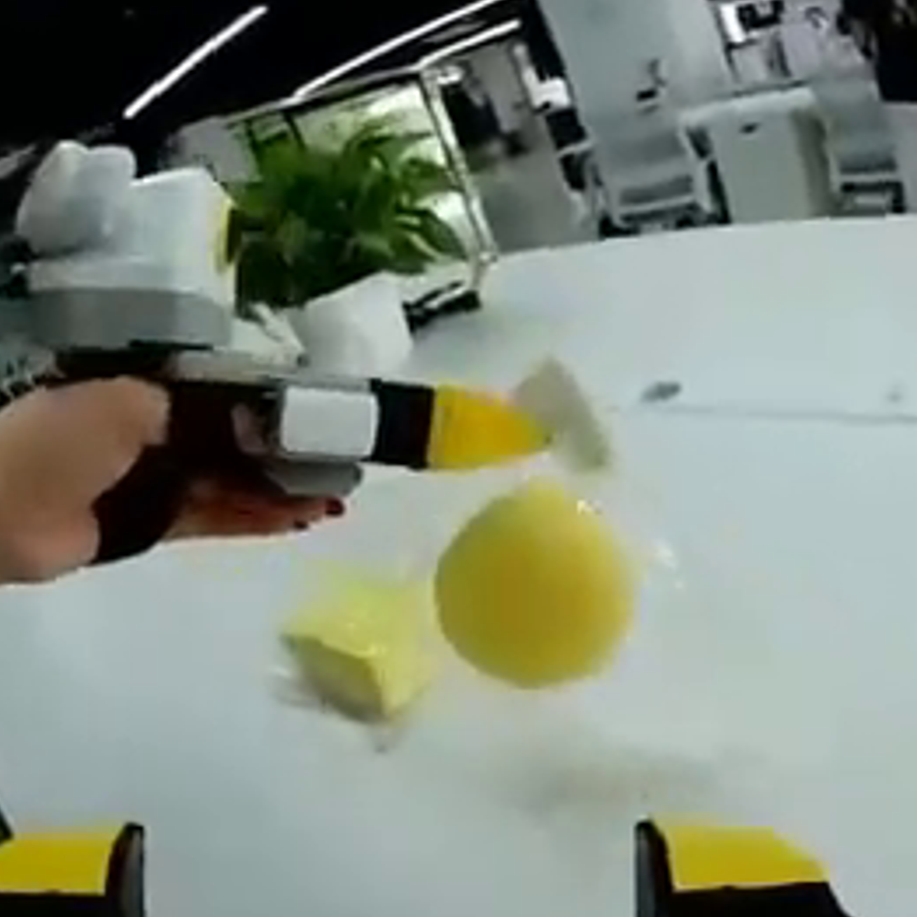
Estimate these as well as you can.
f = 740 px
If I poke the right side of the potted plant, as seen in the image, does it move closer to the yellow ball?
no
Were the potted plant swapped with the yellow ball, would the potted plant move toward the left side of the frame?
no
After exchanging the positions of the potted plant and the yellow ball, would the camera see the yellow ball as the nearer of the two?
no
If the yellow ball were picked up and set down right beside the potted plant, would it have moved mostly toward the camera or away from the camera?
away from the camera
